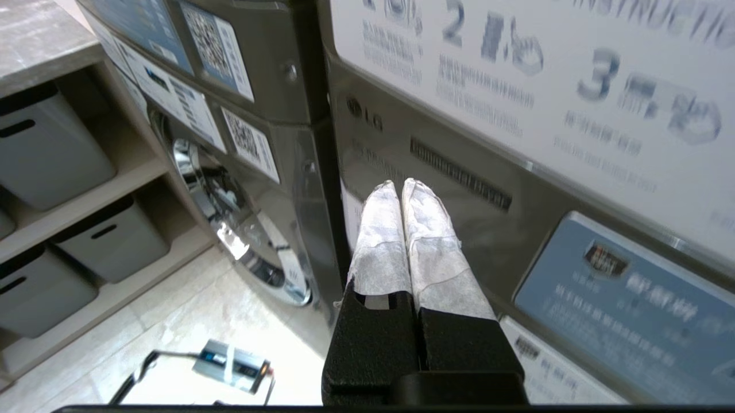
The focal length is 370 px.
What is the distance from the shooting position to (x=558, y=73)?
0.501 feet

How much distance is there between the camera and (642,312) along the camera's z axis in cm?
19.3

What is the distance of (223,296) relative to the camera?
137.4 cm

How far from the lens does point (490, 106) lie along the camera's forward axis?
0.19 m

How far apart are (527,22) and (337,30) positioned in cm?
12.9

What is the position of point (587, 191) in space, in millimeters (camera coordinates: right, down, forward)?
(103, -5, 175)

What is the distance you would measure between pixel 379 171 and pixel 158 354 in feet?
4.26

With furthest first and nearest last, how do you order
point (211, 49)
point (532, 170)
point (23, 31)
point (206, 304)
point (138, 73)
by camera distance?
point (206, 304) → point (23, 31) → point (138, 73) → point (211, 49) → point (532, 170)

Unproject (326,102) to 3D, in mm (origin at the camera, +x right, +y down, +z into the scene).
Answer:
(-44, -109, 410)

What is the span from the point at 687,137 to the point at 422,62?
0.12 meters

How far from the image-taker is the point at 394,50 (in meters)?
0.21

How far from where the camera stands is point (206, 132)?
0.58m

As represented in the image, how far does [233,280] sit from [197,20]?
118.1cm

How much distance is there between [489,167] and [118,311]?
61.13 inches

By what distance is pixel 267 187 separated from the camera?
22.48 inches

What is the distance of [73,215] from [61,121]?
27.6 cm

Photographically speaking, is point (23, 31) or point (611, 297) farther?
point (23, 31)

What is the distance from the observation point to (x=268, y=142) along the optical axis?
0.47m

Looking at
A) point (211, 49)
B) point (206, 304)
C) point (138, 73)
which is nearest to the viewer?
point (211, 49)

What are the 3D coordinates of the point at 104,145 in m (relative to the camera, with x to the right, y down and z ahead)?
(-0.858, -0.187, 1.228)

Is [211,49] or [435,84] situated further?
[211,49]

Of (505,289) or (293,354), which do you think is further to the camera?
(293,354)

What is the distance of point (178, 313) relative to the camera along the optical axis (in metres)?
1.34
